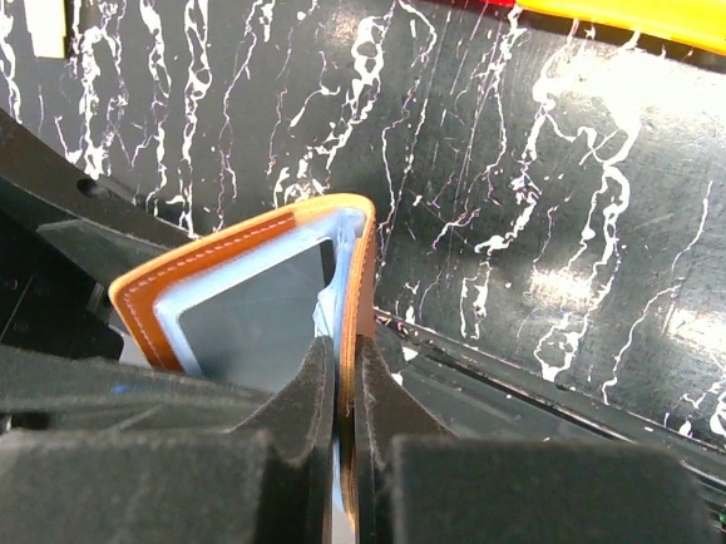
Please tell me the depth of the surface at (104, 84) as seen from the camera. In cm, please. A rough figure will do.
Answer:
47 cm.
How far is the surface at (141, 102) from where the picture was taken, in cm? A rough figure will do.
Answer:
45 cm.
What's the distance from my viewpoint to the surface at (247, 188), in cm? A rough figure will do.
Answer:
42 cm.
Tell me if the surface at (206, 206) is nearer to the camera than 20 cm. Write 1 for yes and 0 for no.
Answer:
0
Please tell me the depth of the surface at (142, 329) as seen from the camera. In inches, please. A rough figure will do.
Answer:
6 in.
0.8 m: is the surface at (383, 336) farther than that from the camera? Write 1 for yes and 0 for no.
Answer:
0
